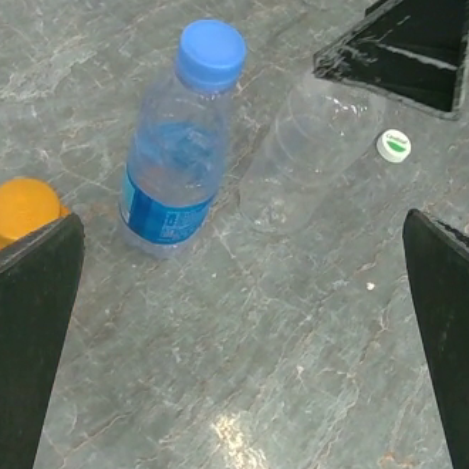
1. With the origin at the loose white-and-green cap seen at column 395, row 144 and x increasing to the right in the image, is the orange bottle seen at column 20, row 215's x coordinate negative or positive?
negative
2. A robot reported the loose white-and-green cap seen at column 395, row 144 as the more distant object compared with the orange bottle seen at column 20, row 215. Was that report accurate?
yes
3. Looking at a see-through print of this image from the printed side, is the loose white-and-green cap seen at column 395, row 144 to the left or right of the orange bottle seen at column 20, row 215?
right
